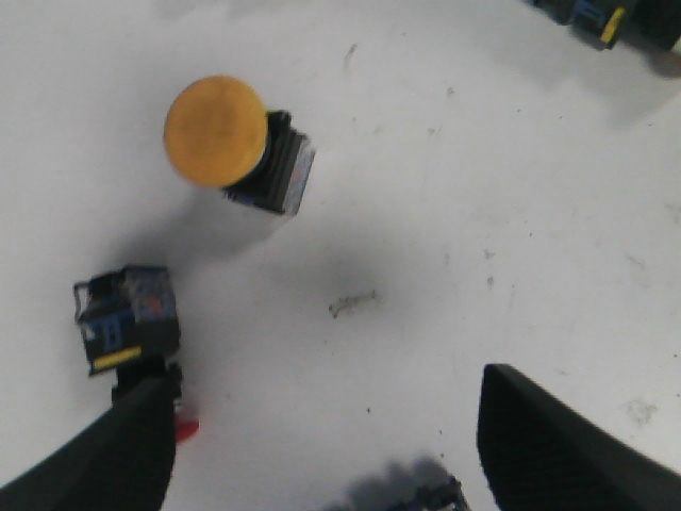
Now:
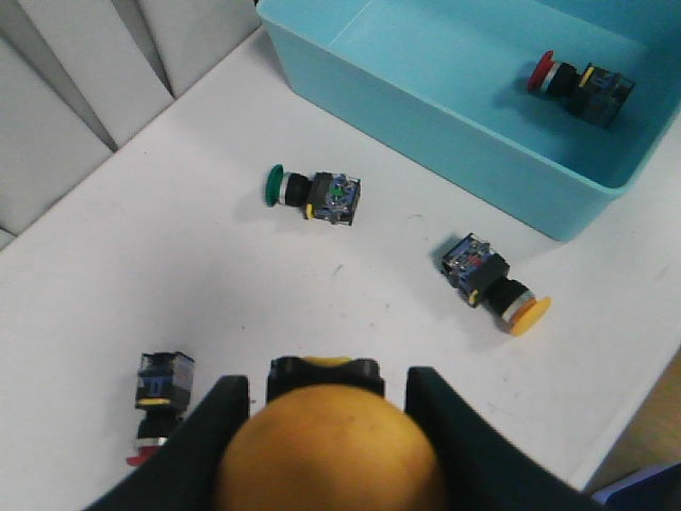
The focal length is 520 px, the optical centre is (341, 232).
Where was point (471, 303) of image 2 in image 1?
[606, 41]
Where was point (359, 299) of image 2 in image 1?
[398, 96]
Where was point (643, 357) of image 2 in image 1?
out of view
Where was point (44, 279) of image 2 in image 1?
out of view
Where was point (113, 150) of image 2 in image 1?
out of view
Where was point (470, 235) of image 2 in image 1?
out of view
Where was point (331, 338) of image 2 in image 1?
[370, 172]
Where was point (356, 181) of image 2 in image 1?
out of view
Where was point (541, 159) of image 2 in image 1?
out of view
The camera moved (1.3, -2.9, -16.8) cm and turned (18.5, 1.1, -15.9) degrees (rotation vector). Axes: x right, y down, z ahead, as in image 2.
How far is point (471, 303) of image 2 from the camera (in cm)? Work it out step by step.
Match in image 1: (606, 41)
Lens distortion: small
Without the rotation = (606, 41) rotated by (-18.5, -1.1, 15.9) degrees = (601, 289)
Shift in x = 601 - 471 = 130 px
Pixels from centre = 601 - 341 = 260 px
Depth = (focal length × move right - pixels from centre × move ahead) / shift = (520 × 1.3 - 260 × (-16.8)) / 130 = (676 - (-4368)) / 130 = 5044 / 130 = 38.8 cm
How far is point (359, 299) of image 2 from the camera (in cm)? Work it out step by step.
Match in image 1: (398, 96)
Lens distortion: small
Without the rotation = (398, 96) rotated by (-18.5, -1.1, 15.9) degrees = (398, 284)
Shift in x = 398 - 359 = 39 px
Pixels from centre = 398 - 341 = 57 px
Depth = (focal length × move right - pixels from centre × move ahead) / shift = (520 × 1.3 - 57 × (-16.8)) / 39 = (676 - (-957.6)) / 39 = 1633.6 / 39 = 41.9 cm
